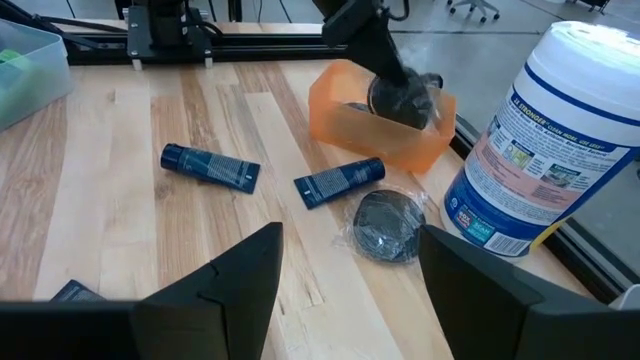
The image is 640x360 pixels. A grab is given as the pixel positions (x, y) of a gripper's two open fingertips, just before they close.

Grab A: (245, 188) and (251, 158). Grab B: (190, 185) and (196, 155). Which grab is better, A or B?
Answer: B

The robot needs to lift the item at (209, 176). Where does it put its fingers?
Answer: [[196, 195], [220, 149]]

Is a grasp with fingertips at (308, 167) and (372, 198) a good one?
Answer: Yes

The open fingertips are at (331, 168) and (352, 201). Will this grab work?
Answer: Yes

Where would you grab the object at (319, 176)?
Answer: [[325, 166], [359, 200]]

